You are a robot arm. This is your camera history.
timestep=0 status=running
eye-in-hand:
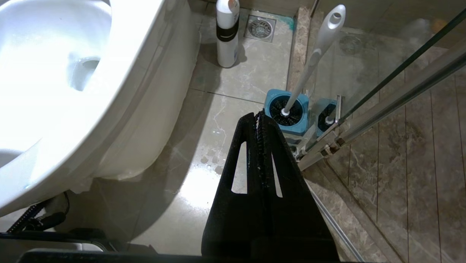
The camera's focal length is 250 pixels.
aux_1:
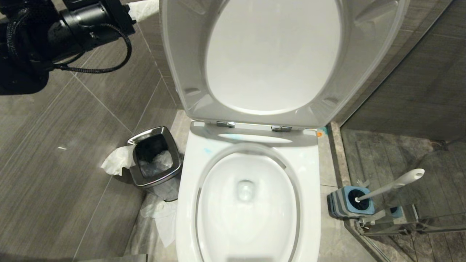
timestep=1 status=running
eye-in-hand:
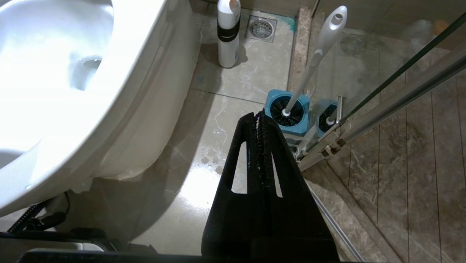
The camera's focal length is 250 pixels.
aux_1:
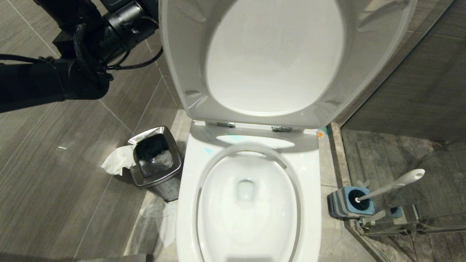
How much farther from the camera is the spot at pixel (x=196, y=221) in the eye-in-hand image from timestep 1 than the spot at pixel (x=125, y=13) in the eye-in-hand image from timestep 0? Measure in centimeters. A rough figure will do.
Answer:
29 cm
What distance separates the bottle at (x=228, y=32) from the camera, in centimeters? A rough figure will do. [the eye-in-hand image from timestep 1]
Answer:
65 cm
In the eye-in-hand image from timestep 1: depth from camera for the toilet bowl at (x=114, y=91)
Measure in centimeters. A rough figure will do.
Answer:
32 cm
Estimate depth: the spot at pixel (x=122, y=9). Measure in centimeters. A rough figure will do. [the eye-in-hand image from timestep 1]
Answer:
36 cm
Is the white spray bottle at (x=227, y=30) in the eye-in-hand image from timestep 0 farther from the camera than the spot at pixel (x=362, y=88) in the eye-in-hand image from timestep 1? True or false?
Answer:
True
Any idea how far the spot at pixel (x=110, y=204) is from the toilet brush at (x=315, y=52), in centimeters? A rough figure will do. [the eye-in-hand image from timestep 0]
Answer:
62 cm
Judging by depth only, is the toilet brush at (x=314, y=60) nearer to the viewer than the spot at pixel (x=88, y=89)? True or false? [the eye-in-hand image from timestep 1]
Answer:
False
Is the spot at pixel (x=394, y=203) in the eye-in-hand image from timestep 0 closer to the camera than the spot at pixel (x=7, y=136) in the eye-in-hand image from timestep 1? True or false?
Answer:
False
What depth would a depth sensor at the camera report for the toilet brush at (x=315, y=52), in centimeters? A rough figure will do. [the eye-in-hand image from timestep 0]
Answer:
37 cm
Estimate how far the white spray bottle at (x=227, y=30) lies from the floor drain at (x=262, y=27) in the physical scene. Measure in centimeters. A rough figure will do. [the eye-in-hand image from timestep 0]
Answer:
27 cm
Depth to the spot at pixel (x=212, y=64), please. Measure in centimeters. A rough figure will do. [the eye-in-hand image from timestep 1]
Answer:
81 cm
